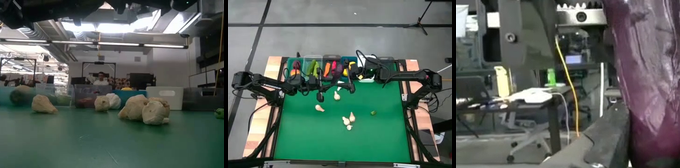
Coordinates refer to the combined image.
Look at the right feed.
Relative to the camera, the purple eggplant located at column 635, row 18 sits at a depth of 9 centimetres.
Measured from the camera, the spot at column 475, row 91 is 228 centimetres away.
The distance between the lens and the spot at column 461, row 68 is 371 centimetres.
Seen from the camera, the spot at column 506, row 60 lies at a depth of 16 centimetres.
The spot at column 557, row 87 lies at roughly 241 centimetres from the camera.
